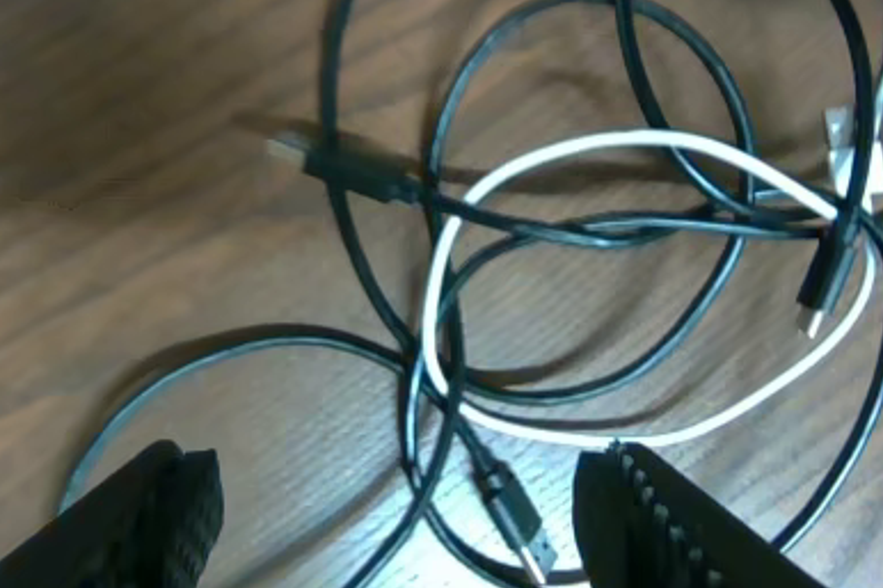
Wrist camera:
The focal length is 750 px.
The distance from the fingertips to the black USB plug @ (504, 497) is 14.3 centimeters.
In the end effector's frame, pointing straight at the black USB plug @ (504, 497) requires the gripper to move down.
